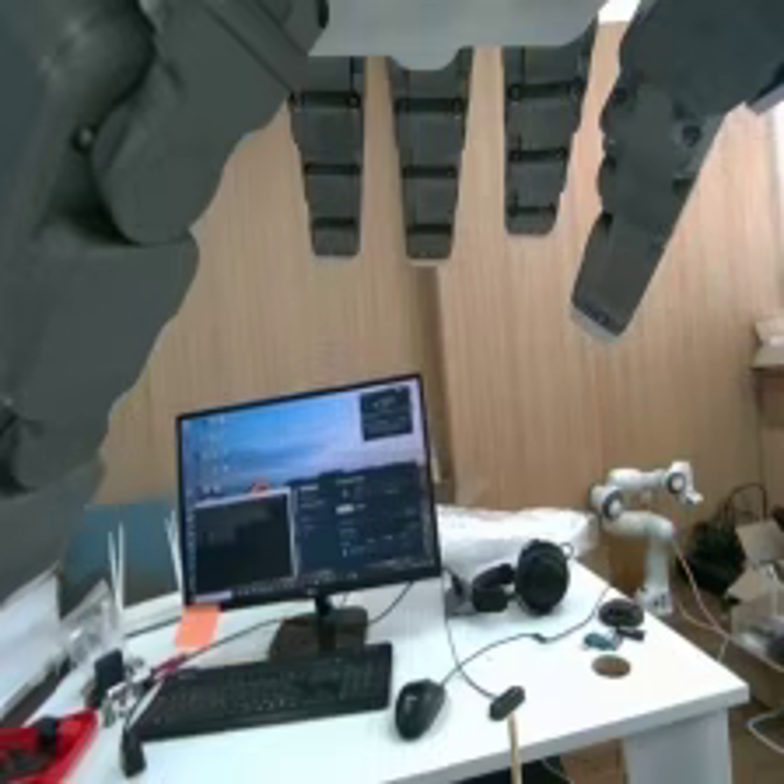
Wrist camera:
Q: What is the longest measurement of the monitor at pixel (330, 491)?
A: Around 53.5 cm, longest side.
